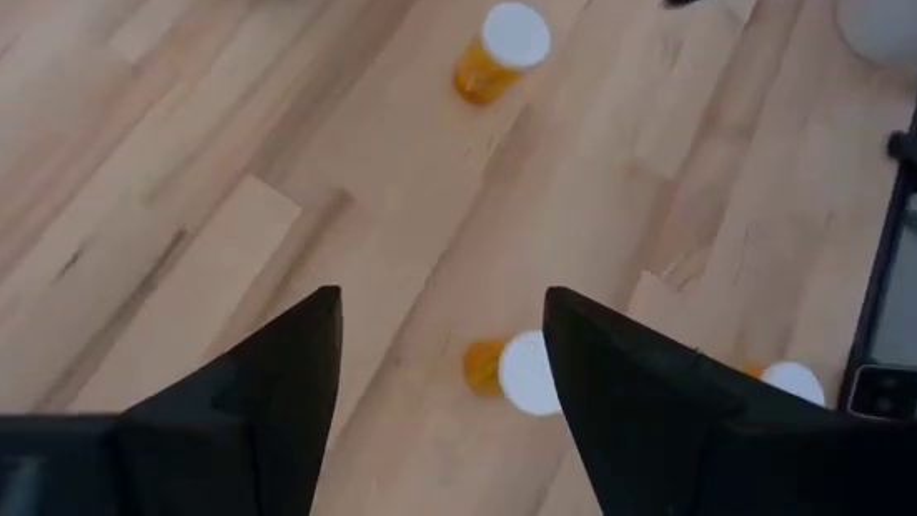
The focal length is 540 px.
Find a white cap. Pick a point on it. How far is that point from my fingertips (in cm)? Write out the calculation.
Where the fingertips would meet: at (451, 316), depth ≈ 11.0 cm
White cap: at (518, 42), depth ≈ 33.5 cm
Forward = object depth - fingertip depth = 33.5 - 11.0 = 22.5 cm
Right of the fingertips ≈ 6.3 cm
Down from the fingertips ≈ -13.1 cm
Distance = √(forward² + right² + down²) = √(22.5² + 6.3² + (-13.1)²) = 26.8 cm
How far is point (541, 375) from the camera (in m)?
0.294
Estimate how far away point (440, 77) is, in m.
0.392
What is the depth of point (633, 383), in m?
0.075
